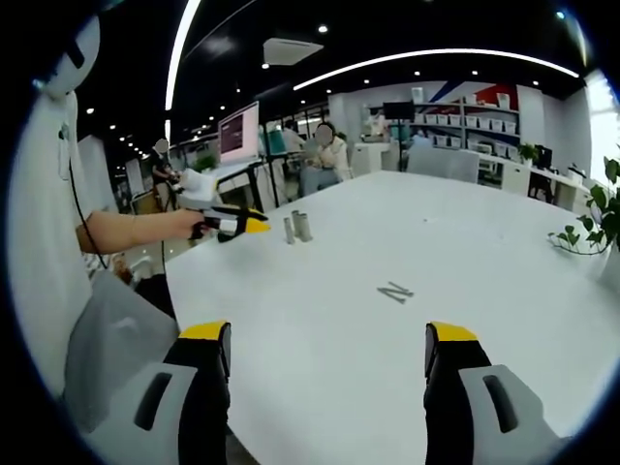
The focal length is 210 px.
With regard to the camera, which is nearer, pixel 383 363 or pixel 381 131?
pixel 383 363

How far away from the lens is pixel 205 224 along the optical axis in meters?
0.354

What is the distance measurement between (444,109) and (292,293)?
221.82 inches

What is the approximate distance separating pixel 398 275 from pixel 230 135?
89.0 cm

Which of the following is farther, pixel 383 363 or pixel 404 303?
pixel 404 303

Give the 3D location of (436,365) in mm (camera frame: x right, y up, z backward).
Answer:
(54, -61, -69)

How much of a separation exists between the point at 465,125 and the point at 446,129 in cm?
55.5

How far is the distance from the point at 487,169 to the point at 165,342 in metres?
4.568

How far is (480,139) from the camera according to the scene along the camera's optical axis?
3293 mm

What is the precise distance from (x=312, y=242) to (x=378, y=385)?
34.7 centimetres

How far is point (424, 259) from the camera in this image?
1.177 feet

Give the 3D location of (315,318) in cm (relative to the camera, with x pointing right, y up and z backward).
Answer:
(-0.7, -11.9, -27.6)

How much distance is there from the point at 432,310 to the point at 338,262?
20.1 centimetres

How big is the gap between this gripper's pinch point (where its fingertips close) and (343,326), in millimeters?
147

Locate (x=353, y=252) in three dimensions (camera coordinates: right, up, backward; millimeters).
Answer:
(68, -35, -419)

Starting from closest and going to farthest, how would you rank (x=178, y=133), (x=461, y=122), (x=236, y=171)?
(x=236, y=171) → (x=461, y=122) → (x=178, y=133)

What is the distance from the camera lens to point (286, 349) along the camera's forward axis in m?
0.232

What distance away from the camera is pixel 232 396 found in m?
0.166

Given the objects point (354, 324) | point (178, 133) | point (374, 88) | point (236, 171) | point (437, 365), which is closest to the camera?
point (437, 365)

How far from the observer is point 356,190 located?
2.680 ft

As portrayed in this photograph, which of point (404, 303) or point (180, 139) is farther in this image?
point (180, 139)

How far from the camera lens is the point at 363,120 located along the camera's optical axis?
16.631 ft

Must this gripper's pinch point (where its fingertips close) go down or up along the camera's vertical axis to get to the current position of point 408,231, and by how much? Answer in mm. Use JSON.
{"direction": "up", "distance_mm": 72}

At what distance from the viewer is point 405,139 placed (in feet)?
11.799

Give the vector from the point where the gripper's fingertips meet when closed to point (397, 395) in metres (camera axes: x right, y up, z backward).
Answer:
(0.077, -0.107, -0.029)

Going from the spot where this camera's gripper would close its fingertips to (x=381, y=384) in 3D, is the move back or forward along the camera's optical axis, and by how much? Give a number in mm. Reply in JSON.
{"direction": "forward", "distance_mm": 47}

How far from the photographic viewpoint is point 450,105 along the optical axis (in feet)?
11.488
